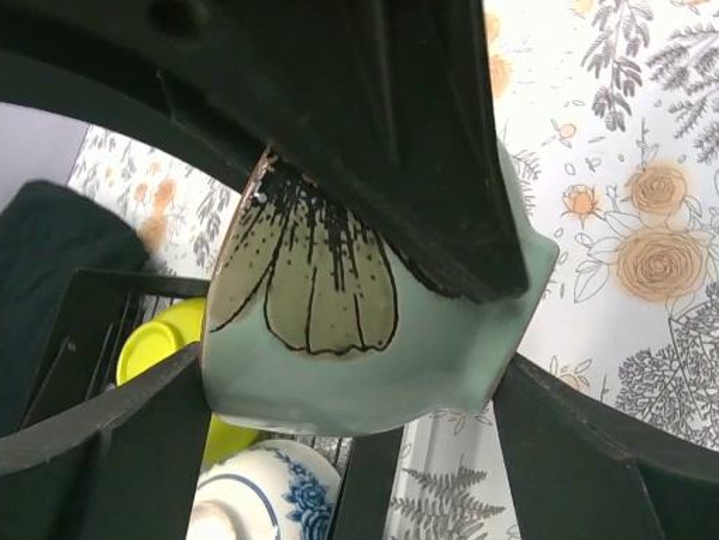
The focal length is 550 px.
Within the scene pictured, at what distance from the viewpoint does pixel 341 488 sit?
0.256m

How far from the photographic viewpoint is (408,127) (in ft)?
0.346

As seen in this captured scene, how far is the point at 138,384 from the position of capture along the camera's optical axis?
0.371ft

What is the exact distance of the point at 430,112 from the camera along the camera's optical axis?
108 mm

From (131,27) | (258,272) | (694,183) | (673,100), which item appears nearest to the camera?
(131,27)

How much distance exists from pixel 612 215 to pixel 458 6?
23.1cm

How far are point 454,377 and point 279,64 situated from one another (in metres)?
0.081

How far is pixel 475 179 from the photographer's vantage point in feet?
0.371

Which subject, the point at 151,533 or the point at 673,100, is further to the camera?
the point at 673,100

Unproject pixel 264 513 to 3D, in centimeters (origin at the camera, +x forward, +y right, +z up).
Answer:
(26.8, -4.7, -12.1)

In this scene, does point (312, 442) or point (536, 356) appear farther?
point (312, 442)

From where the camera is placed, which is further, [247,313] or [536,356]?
[536,356]

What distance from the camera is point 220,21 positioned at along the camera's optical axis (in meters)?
0.087

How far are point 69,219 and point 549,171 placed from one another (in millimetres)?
430

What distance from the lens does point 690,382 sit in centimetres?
25.6

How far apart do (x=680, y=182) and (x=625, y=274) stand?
0.056 m

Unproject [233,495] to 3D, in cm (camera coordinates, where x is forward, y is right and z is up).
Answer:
(27.8, -6.5, -11.6)

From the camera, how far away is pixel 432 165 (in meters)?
0.108

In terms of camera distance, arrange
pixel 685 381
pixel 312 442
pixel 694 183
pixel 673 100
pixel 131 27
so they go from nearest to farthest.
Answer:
pixel 131 27, pixel 685 381, pixel 694 183, pixel 673 100, pixel 312 442

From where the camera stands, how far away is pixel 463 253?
11.0 cm

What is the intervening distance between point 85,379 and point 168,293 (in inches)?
4.09

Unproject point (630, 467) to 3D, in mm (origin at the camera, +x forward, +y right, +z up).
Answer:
(70, 35, -26)

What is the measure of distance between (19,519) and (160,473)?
4.3 centimetres
